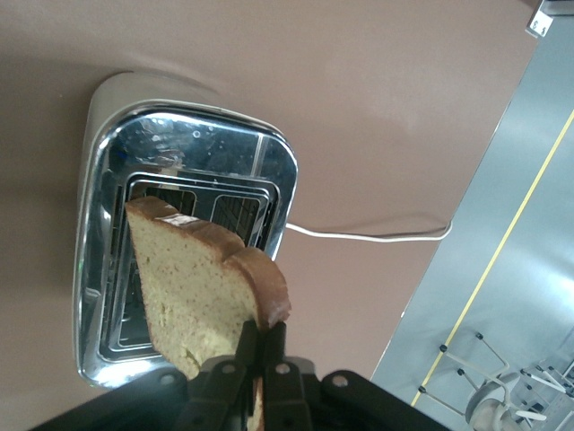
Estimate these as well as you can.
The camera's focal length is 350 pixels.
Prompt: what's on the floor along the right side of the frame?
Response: a yellow line and chair legs

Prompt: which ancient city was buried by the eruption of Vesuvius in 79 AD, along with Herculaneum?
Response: Pompeii

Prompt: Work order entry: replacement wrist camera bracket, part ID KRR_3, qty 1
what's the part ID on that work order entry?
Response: The part ID is KRR_3.

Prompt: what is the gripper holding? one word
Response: bread

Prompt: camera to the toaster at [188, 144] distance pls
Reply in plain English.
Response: Along the camera's viewing axis, the toaster at [188, 144] is 228 millimetres out.

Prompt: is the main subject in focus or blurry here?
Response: mostly in focus

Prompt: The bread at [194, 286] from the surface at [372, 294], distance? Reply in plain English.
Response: The vector from the bread at [194, 286] to the surface at [372, 294] has a length of 589 millimetres.

